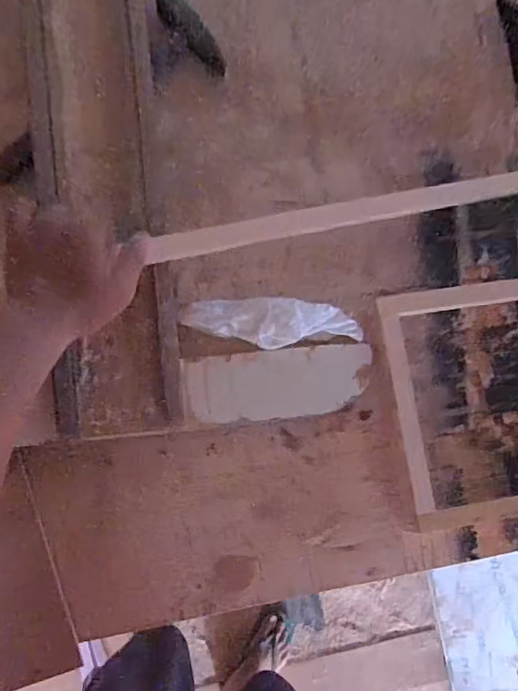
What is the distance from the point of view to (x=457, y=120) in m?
0.702

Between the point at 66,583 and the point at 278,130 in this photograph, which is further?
the point at 278,130

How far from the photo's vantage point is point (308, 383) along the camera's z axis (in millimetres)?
563

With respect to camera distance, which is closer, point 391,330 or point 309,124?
point 391,330

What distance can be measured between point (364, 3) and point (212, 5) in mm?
185

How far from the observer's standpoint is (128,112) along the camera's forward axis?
0.617 m

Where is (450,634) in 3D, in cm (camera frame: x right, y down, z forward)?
(47.5, 71.1, 119.9)

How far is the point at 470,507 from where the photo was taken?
548mm

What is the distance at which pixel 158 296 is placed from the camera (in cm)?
52.3

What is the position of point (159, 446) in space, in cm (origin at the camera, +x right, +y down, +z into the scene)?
(-10.2, 10.5, 53.2)

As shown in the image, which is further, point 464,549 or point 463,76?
point 463,76

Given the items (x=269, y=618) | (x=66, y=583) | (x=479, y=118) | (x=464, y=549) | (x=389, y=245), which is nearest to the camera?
(x=66, y=583)

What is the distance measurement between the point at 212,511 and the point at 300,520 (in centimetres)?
9.4

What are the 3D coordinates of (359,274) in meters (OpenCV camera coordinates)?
(0.110, -0.070, 0.622)

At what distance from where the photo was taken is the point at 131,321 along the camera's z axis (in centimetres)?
52.4

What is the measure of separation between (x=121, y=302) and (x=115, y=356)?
0.169ft

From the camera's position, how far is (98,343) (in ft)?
1.707

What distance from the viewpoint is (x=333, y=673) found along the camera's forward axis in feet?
3.801

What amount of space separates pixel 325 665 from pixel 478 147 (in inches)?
43.45

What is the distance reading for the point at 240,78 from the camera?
0.669 metres

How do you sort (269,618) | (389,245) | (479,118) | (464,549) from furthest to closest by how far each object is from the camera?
(269,618)
(479,118)
(389,245)
(464,549)

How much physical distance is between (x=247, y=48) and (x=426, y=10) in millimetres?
228

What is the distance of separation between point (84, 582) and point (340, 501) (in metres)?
0.278
